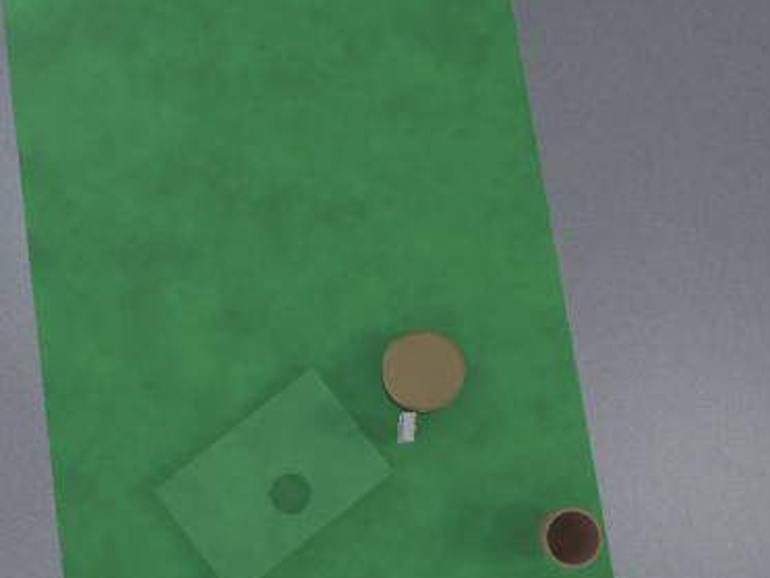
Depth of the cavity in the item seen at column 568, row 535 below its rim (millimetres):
58
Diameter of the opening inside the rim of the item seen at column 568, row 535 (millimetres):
51
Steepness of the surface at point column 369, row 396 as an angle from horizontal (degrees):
0
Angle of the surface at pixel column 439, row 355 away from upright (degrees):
89
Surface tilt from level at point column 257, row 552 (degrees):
0
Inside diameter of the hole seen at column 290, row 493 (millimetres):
42
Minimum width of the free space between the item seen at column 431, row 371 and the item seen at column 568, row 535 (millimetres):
148
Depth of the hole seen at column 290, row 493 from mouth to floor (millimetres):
11
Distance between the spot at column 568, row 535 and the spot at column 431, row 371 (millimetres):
220
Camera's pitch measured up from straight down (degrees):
12
